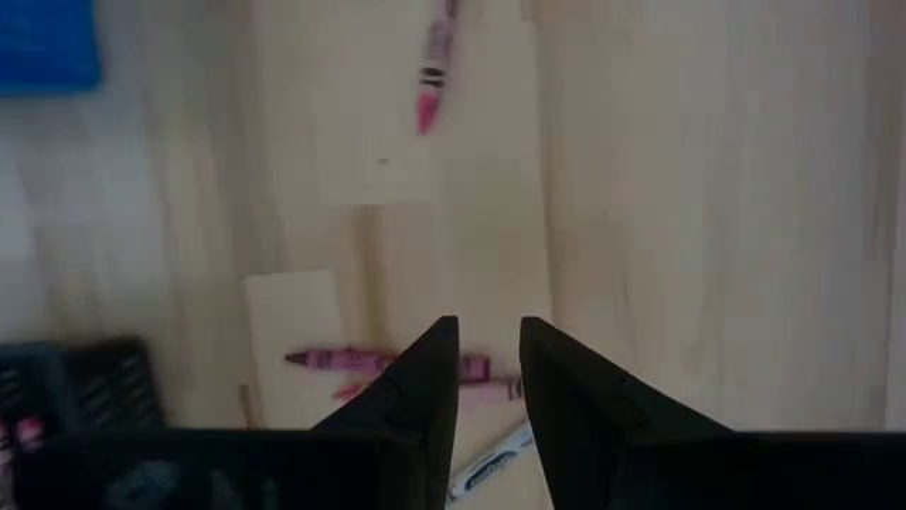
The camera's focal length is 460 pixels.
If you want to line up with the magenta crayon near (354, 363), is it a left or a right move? Left
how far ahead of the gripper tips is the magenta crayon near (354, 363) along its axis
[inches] 3.0 inches
